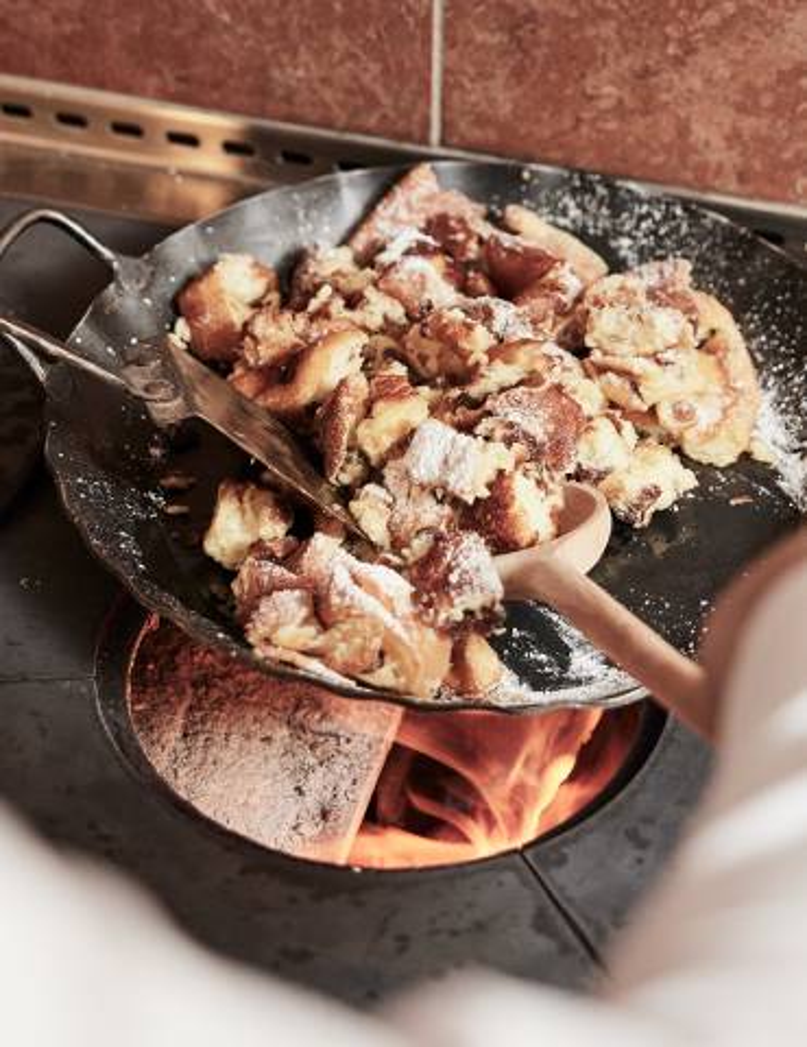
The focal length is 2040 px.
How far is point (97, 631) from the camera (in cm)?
88.7
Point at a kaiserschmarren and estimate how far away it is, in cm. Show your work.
Pixel: (452, 422)
Edge pixels: (212, 557), (688, 282)
Apparent size = √((688 - 212)² + (557 - 282)²) = 550 px
True size ≈ 24.9 cm
Distance from the camera = focal length × true size / apparent size = 2040 × 24.9 / 550 = 92.4 cm
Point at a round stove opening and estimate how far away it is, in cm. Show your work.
Pixel: (365, 764)
Edge pixels: (107, 725), (609, 795)
Apparent size = √((609 - 107)² + (795 - 725)²) = 507 px
True size ≈ 21.3 cm
Distance from the camera = focal length × true size / apparent size = 2040 × 21.3 / 507 = 85.7 cm
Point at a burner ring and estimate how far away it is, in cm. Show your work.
Pixel: (158, 781)
Edge pixels: (101, 712), (607, 803)
Apparent size = √((607 - 101)² + (803 - 712)²) = 514 px
True size ≈ 21.8 cm
Distance from the camera = focal length × true size / apparent size = 2040 × 21.8 / 514 = 86.5 cm
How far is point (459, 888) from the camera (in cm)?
78.8
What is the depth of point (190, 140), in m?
1.148
